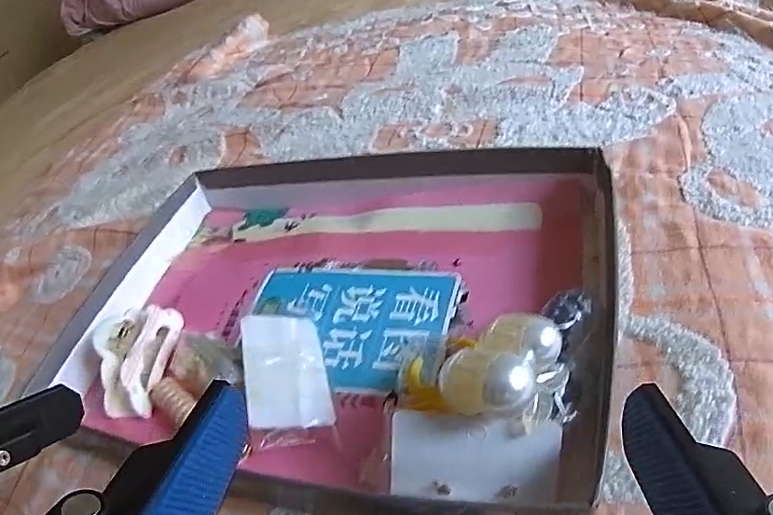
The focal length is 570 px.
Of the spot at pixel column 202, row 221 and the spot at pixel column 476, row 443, the spot at pixel column 202, row 221 is lower.
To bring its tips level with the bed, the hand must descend 10.6 cm.
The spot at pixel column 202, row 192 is 2.0 cm above the bed.
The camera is 21.4 cm above the bed.
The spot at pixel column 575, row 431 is 2.4 cm above the bed.
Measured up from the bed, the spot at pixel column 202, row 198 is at 1.7 cm.
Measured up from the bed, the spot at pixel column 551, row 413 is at 3.0 cm.
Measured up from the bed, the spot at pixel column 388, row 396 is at 0.0 cm.
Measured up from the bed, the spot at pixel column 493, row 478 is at 1.9 cm.
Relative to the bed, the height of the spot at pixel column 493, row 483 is 1.7 cm.
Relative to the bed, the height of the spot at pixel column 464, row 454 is 2.6 cm.
